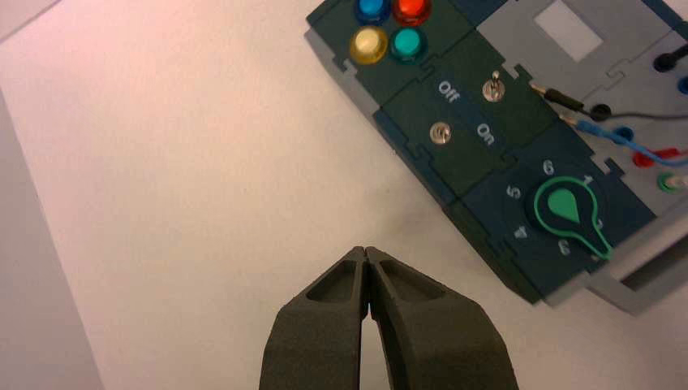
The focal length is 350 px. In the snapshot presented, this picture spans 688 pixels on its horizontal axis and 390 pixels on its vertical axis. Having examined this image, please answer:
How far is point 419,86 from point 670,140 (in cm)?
18.8

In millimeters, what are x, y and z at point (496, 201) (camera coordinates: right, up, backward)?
(121, -3, -277)

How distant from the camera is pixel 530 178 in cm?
27.2

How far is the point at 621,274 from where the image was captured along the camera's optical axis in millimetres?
261

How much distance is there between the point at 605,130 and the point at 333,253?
26.2 centimetres

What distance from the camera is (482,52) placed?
28.4cm

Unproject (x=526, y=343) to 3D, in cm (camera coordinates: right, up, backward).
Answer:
(17.8, -14.2, -33.9)

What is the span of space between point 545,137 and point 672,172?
0.089 meters

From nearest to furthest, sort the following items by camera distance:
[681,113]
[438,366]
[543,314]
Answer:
1. [438,366]
2. [681,113]
3. [543,314]

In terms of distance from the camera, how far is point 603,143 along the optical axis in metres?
0.263

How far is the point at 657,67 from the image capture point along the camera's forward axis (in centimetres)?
25.8

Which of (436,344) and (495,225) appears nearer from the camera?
(436,344)

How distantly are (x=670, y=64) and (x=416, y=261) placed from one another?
9.90 inches

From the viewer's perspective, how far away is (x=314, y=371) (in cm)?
6.9

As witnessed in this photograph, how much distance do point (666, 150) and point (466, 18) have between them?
0.179 metres

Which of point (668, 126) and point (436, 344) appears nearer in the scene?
point (436, 344)

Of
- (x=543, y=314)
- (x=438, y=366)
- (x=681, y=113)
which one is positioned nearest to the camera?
(x=438, y=366)

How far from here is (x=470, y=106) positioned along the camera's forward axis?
0.285 m

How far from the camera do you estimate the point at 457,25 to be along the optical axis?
0.289 m

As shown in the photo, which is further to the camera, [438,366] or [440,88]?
[440,88]

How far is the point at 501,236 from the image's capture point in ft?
0.902

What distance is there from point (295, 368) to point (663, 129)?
320mm

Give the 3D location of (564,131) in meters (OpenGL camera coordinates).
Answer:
(0.170, 0.051, -0.269)
